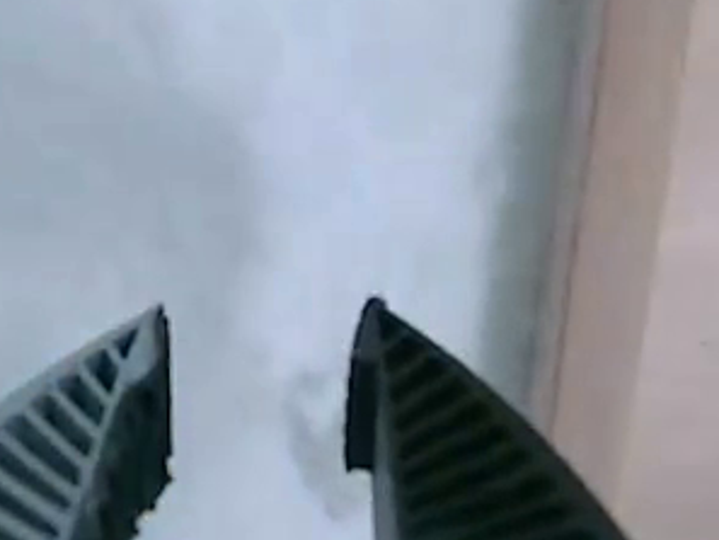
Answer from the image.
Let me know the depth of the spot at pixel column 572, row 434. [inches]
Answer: 6
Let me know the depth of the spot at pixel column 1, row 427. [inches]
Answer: 4
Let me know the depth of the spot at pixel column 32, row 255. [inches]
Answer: 5
